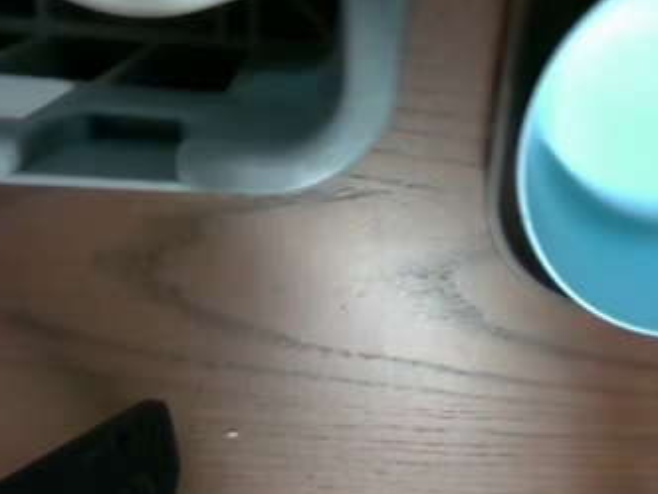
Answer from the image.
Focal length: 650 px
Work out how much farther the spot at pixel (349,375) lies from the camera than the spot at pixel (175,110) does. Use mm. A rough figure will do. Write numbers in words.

One hundred twenty-two millimetres

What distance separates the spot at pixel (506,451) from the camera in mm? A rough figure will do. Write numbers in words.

Two hundred eighty-one millimetres

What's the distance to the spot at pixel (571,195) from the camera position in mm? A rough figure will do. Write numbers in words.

Two hundred sixteen millimetres

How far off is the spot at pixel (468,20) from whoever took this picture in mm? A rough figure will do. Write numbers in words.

Two hundred millimetres

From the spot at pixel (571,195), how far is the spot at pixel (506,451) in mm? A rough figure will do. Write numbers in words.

One hundred twenty-seven millimetres

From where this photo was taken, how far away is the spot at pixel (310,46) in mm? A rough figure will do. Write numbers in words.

One hundred ninety-two millimetres

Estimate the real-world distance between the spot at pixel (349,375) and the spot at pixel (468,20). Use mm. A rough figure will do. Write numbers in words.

One hundred forty-eight millimetres

